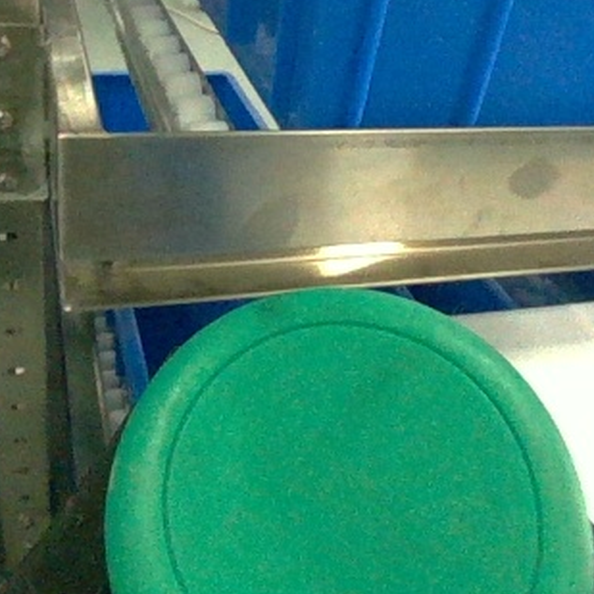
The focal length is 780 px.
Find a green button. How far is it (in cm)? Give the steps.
Position in the image: (343, 473)
Edges: (114, 468), (571, 468)
Apparent span = 571 - 114 = 457 px
Physical span: about 3.9 cm
Distance from the camera = focal length * physical span / apparent span = 780 * 3.9 / 457 = 6.7 cm
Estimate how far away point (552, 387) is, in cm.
49.4
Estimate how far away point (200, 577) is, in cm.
6.1
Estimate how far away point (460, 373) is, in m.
0.07
